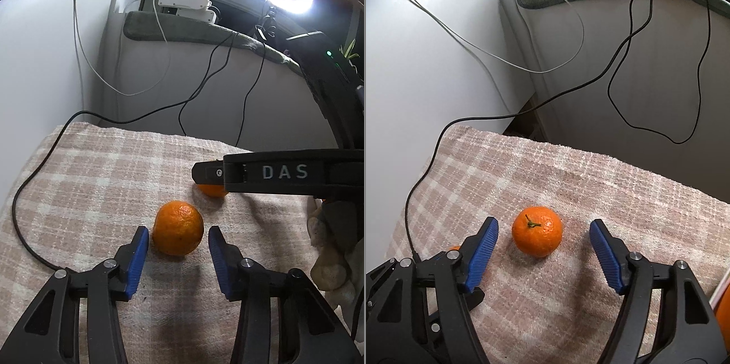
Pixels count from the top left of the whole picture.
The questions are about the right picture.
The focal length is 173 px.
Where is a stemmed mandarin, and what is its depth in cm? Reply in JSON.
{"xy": [537, 231], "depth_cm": 11.0}
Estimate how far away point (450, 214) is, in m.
0.168
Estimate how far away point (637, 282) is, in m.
0.054
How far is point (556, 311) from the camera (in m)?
0.101
